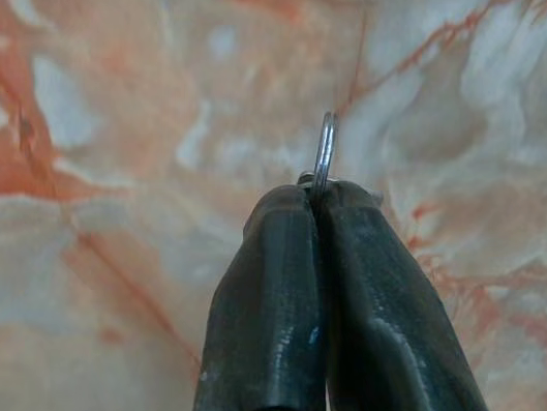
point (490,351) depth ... 0.335 meters.
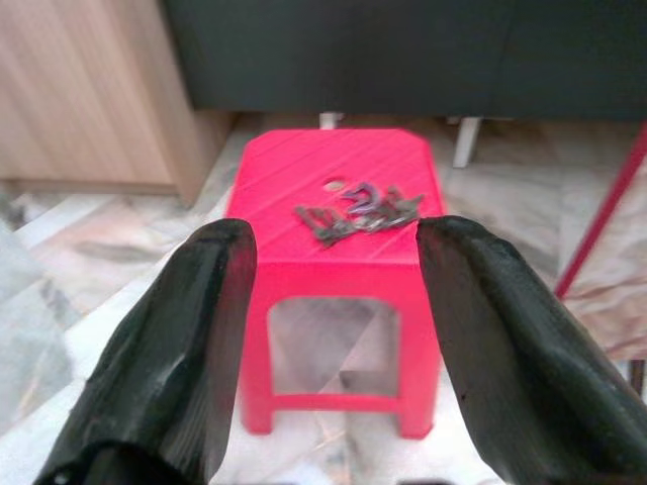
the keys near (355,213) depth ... 0.445 meters.
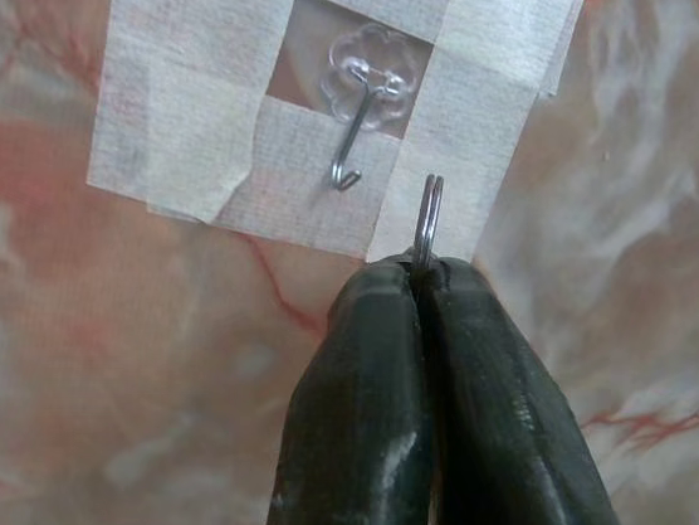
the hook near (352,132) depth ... 0.125 meters.
